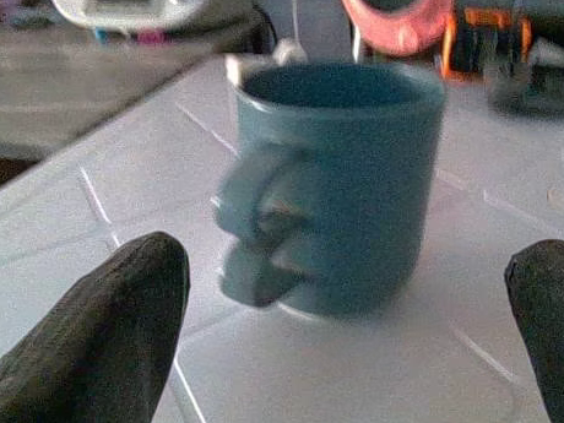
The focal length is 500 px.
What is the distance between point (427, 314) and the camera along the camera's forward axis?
0.197 metres

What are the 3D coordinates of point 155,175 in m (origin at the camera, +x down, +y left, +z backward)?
(-0.023, 0.081, -0.326)

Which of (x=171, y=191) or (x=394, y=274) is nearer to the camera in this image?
(x=394, y=274)

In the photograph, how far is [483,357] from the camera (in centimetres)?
17.6

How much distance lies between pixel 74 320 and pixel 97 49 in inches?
26.86

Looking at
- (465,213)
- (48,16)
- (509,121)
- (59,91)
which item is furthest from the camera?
(48,16)

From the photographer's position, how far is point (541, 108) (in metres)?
0.410

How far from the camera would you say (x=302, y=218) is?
0.174m

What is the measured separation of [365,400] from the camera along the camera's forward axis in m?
0.159

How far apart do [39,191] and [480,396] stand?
0.268 m

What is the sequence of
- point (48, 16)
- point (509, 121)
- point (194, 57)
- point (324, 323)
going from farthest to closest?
point (48, 16) > point (194, 57) > point (509, 121) > point (324, 323)

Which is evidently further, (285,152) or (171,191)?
(171,191)

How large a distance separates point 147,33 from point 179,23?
0.170 feet

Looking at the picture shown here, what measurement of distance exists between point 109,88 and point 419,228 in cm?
40.6

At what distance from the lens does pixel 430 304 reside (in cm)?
20.3

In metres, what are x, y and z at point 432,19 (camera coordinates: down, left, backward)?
(-0.214, -0.167, -0.553)

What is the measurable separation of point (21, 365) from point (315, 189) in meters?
0.118

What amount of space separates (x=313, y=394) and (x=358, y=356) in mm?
25

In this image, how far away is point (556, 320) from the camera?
0.079 meters

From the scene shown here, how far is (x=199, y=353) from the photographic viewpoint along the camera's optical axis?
7.04 inches

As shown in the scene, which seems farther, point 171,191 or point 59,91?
point 59,91

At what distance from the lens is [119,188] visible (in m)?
0.310

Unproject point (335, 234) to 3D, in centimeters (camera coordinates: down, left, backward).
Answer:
(0.8, -1.9, -17.6)
